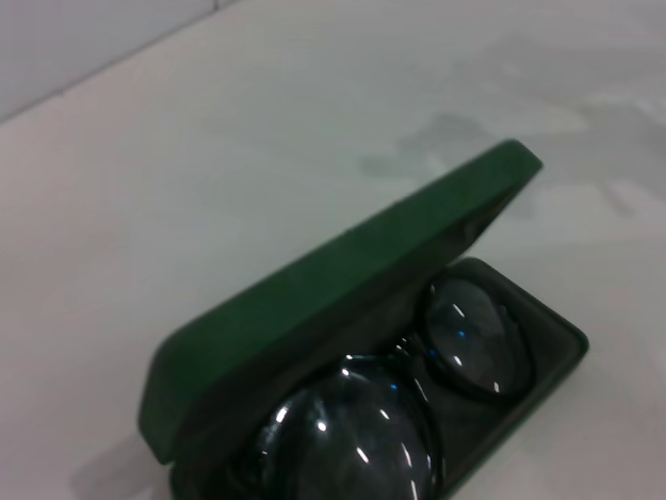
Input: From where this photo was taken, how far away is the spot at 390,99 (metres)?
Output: Approximately 0.41 meters.
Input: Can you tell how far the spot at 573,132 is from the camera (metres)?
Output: Approximately 0.41 meters.
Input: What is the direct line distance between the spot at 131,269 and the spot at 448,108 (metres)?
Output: Approximately 0.23 meters.
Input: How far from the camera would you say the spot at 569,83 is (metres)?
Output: Approximately 0.45 meters.
